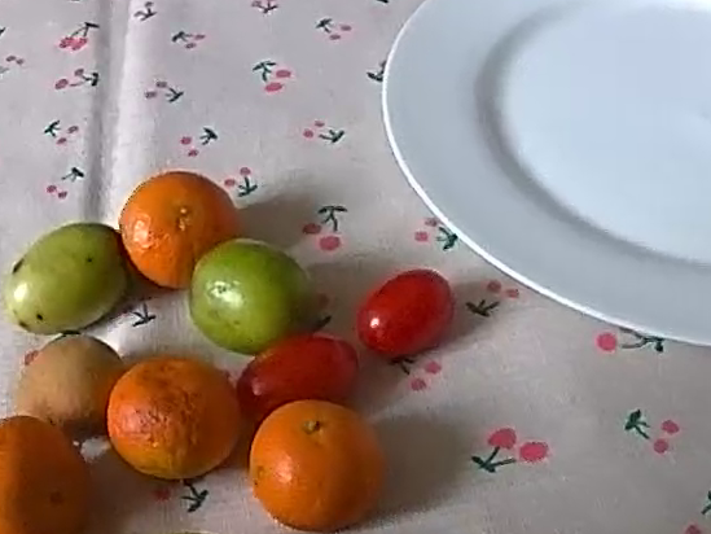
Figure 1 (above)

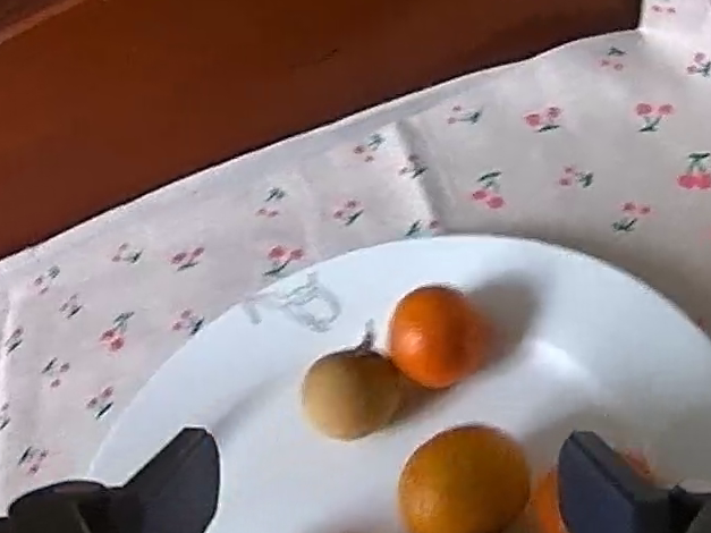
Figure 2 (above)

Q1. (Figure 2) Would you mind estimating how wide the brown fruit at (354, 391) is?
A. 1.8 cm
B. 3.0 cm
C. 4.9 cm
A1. B

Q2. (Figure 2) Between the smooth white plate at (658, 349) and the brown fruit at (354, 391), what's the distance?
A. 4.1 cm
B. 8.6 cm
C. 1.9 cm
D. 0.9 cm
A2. B

